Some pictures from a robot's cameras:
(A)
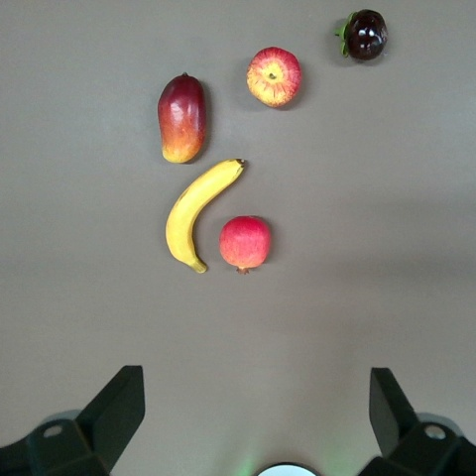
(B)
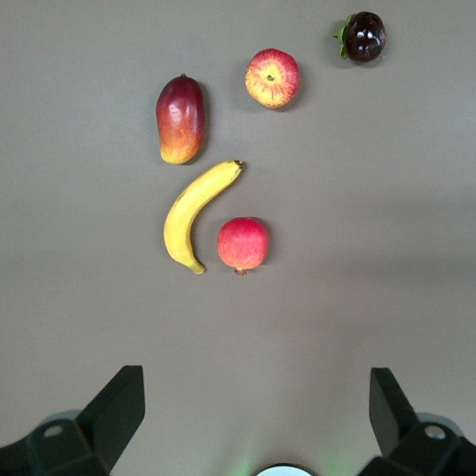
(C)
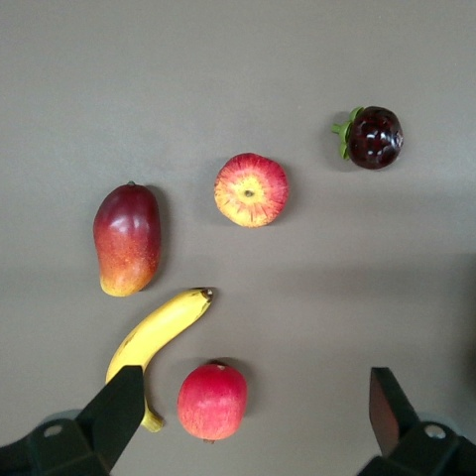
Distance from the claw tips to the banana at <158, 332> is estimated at 28.4 centimeters.
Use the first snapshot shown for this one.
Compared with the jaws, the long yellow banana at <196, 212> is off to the left.
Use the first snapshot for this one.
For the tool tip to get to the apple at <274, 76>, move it 0.1 centimeters to the right, 24.9 centimeters up and 36.4 centimeters forward.
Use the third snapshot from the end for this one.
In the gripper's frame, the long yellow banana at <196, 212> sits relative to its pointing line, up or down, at 7.0 centimeters up.
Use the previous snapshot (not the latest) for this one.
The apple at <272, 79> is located 43.9 centimeters from the end effector's fingertips.
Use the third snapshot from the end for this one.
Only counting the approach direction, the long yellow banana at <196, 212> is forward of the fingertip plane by 42.6 centimeters.
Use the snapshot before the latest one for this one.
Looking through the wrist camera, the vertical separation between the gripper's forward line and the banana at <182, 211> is 7.1 centimeters up.
